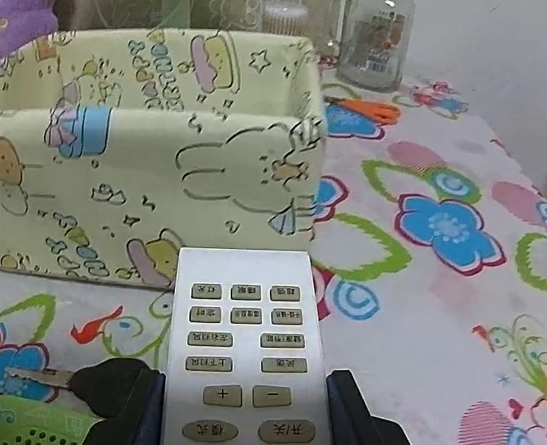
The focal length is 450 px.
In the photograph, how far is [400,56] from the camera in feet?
1.576

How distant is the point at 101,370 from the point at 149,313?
0.132ft

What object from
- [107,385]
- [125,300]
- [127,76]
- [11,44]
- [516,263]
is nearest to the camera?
[107,385]

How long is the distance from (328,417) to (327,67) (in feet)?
1.696

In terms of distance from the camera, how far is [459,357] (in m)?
0.205

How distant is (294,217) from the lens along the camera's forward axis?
7.44 inches

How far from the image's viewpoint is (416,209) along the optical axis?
306 mm

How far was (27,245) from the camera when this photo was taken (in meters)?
0.204

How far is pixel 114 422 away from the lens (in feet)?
0.288

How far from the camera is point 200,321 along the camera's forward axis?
0.410ft

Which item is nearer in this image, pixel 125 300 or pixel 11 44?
pixel 125 300

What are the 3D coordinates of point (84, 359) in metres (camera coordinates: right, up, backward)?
(-0.087, -0.062, -0.185)

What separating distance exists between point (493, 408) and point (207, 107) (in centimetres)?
26.0

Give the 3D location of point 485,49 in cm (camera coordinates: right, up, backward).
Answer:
(32.8, 27.4, -60.0)

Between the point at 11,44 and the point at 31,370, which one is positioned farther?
the point at 11,44

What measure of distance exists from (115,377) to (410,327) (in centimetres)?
14.7

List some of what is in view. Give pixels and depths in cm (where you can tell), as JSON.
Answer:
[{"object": "glass jar", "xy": [376, 27]}, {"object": "flowered tablecloth", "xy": [453, 324], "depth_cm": 22.2}, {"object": "yellow fabric box", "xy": [119, 165], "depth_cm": 17.4}]

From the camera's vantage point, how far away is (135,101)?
30.8 centimetres
